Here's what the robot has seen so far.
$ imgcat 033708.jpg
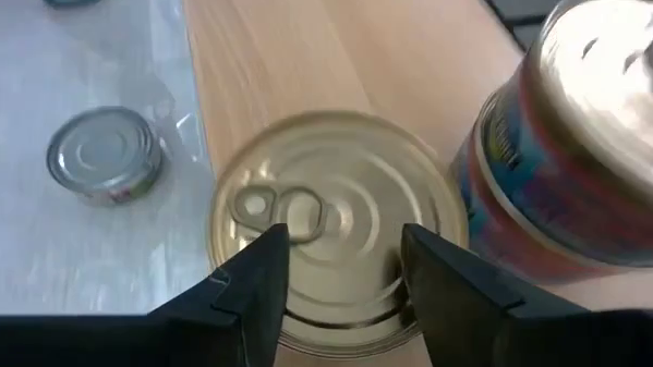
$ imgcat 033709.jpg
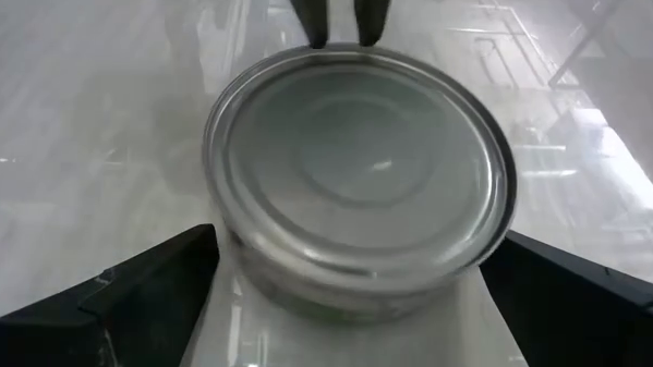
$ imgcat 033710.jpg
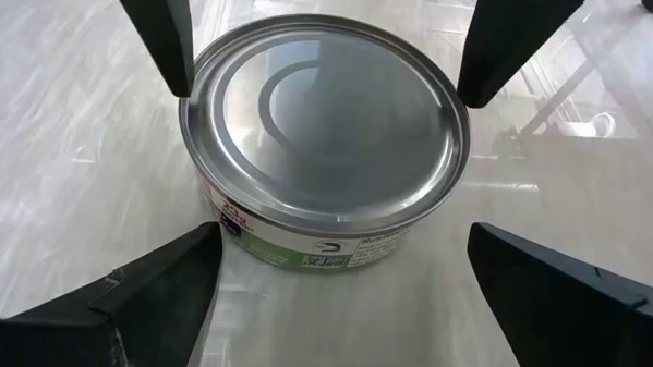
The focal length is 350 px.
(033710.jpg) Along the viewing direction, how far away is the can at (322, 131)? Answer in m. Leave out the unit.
0.099
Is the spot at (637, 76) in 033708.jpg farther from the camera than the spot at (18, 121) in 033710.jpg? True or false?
False.
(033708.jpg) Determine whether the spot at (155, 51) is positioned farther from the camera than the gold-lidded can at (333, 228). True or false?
True.
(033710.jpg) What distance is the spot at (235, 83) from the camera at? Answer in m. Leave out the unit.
0.103
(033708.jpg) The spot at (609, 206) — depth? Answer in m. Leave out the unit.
0.088
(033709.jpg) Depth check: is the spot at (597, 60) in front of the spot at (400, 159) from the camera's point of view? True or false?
False.
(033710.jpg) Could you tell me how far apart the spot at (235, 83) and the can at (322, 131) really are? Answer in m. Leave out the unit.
0.030
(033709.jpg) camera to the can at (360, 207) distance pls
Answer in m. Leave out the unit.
0.087
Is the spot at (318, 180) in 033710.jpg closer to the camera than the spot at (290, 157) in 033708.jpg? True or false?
True.
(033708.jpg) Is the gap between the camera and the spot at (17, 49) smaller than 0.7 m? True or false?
True.
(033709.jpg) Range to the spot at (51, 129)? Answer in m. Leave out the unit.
0.134
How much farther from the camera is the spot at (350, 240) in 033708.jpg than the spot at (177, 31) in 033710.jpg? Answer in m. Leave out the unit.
0.041
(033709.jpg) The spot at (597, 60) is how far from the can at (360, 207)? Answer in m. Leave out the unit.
0.195
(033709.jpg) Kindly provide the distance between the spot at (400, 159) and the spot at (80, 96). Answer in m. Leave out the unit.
0.136
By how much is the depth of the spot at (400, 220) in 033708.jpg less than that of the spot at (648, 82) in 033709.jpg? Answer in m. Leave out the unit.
0.066
